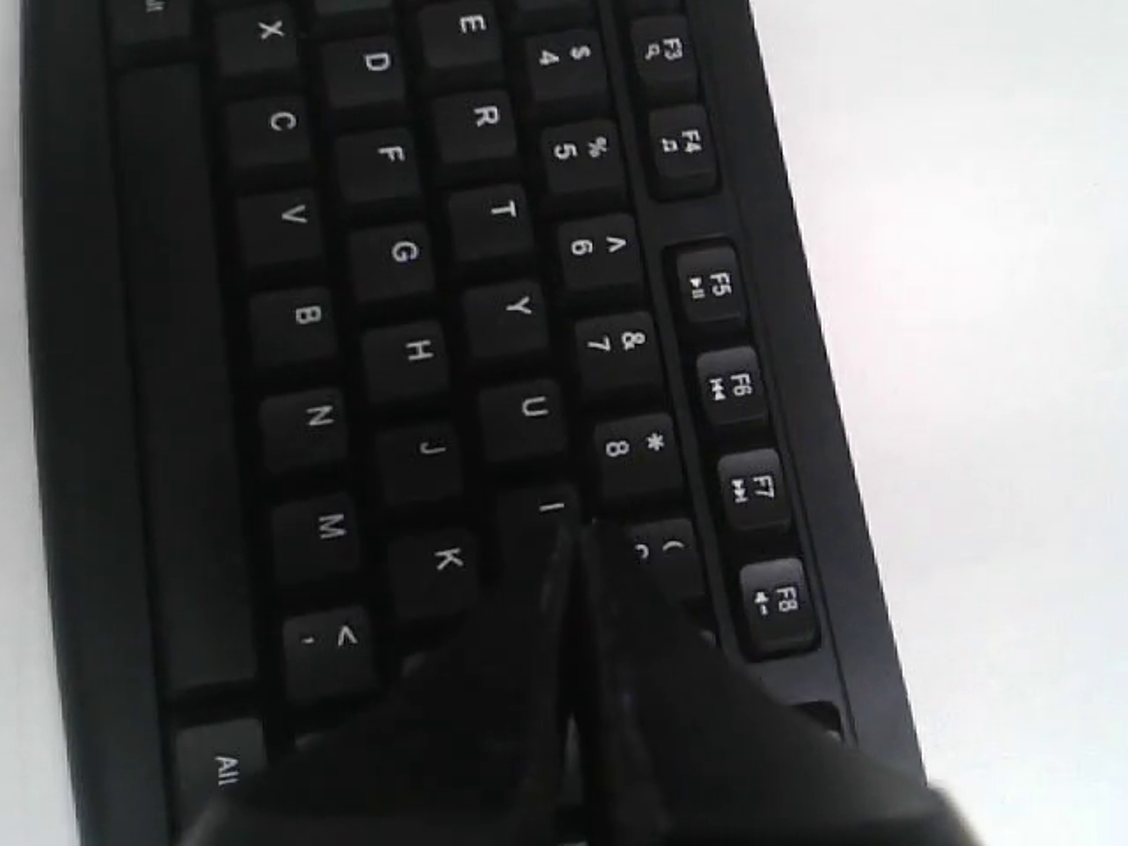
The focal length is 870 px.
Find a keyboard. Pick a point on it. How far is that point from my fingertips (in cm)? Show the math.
Where the fingertips would meet: pixel (573, 633), depth ≈ 12.0 cm
Keyboard: pixel (355, 265), depth ≈ 15.6 cm
Ahead = object depth - fingertip depth = 15.6 - 12.0 = 3.6 cm
Right of the fingertips ≈ -3.9 cm
Down from the fingertips ≈ -5.6 cm
Total distance = √(ahead² + right² + down²) = √(3.6² + (-3.9)² + (-5.6)²) = 7.7 cm
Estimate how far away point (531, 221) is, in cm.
16.0
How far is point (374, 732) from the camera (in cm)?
6.5
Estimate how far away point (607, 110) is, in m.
0.165
